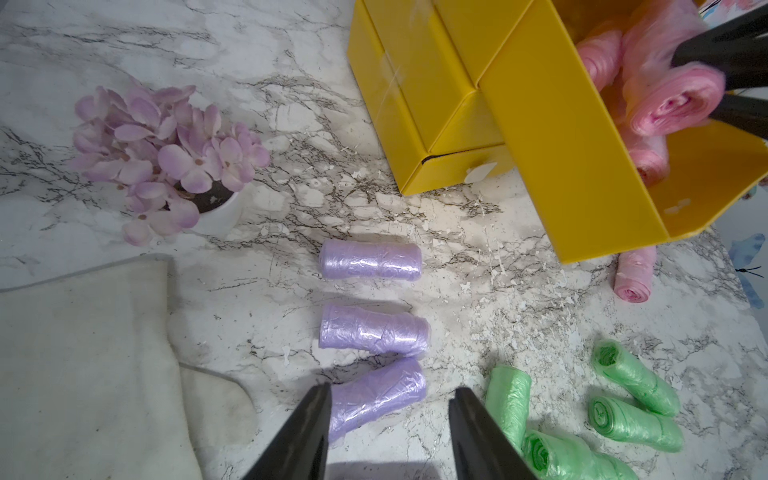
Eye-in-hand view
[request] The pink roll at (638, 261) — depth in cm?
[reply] about 38.0 centimeters
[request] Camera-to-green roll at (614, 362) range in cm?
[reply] about 31.6 centimeters
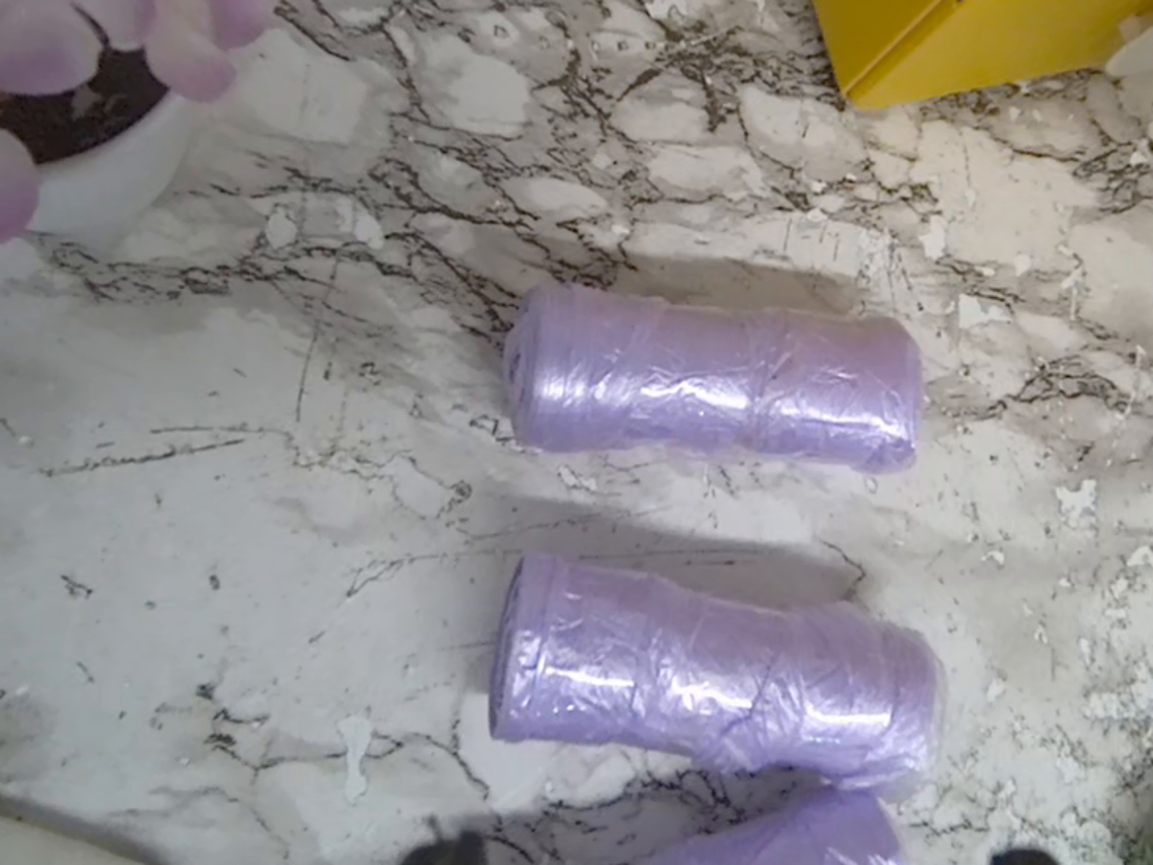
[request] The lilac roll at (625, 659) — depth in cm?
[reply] about 22.3 centimeters
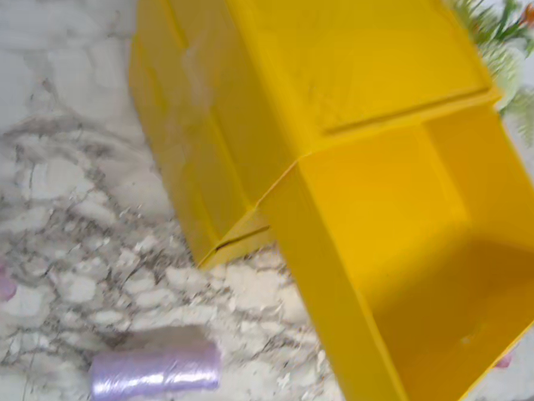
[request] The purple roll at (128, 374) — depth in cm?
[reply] about 30.8 centimeters
